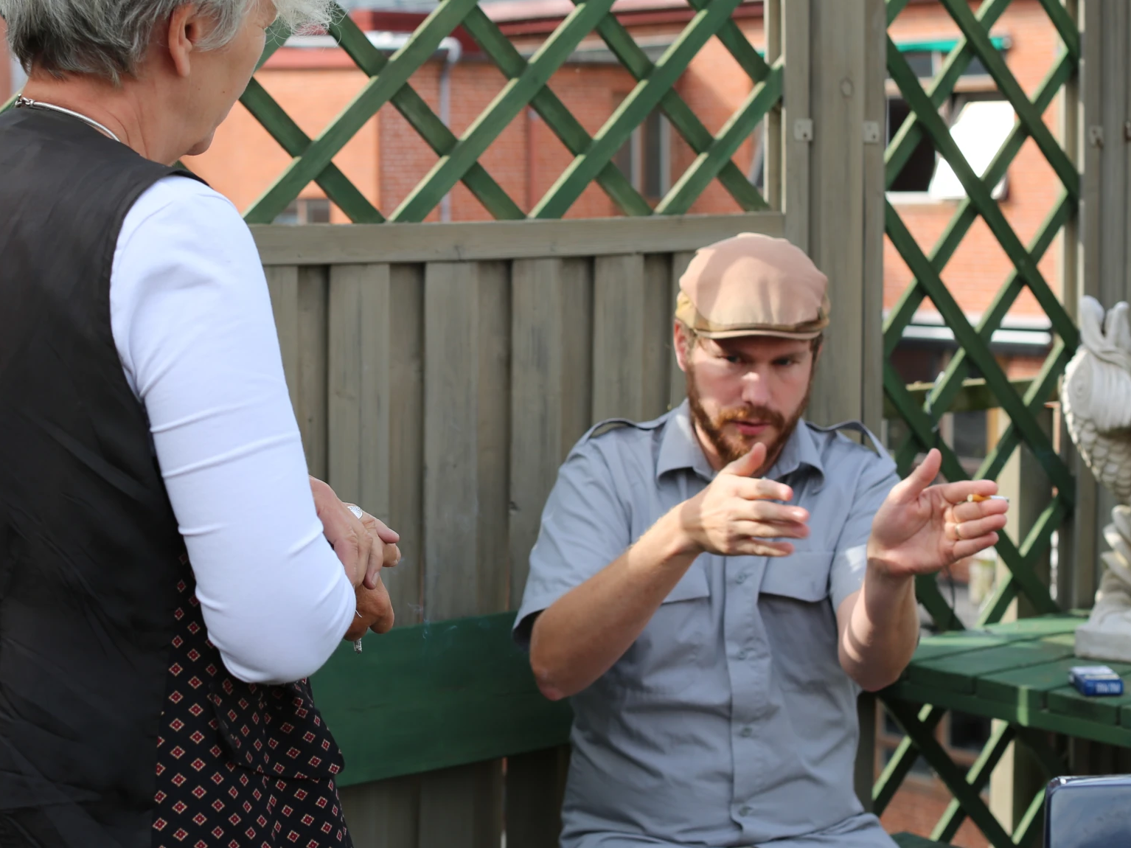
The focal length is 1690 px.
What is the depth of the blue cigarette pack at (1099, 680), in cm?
295.7
